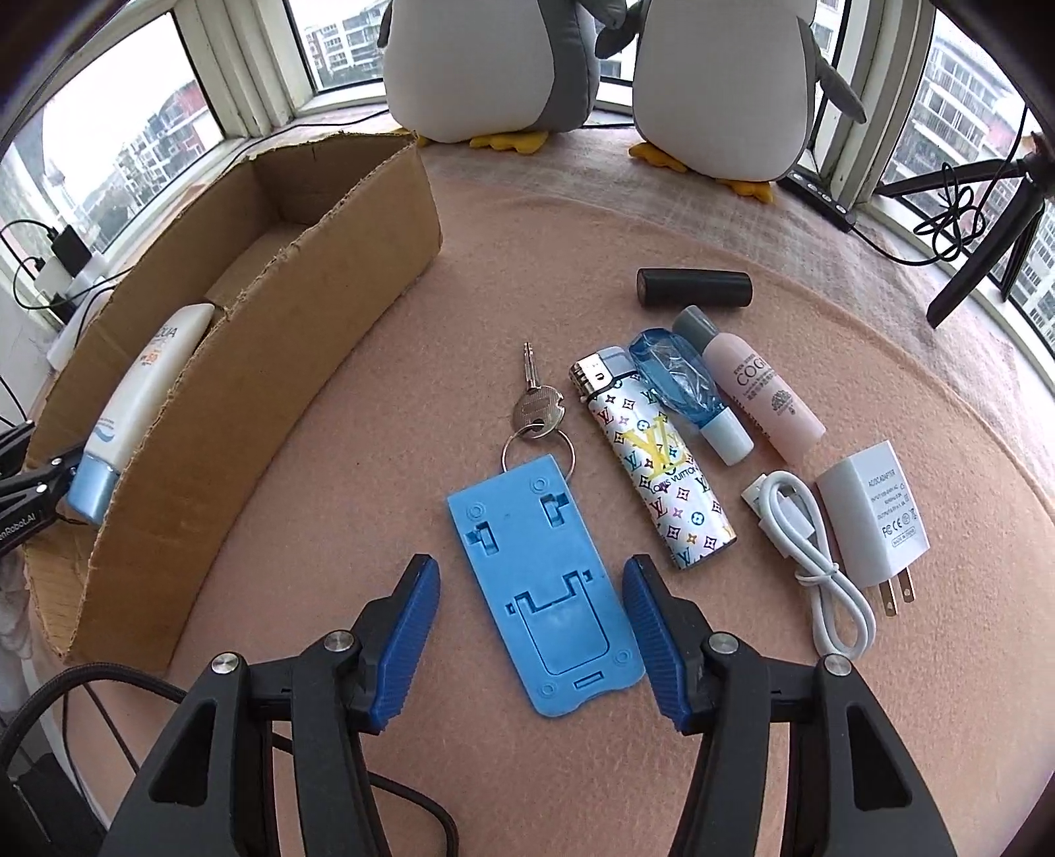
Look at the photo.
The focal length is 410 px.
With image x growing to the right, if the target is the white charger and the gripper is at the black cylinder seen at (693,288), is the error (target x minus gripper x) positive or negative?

positive

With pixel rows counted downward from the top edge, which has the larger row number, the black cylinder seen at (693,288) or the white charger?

the white charger

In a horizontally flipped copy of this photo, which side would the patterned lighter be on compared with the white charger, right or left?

right

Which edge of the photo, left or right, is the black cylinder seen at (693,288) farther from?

left

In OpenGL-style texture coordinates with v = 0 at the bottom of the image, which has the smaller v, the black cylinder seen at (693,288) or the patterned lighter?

the patterned lighter

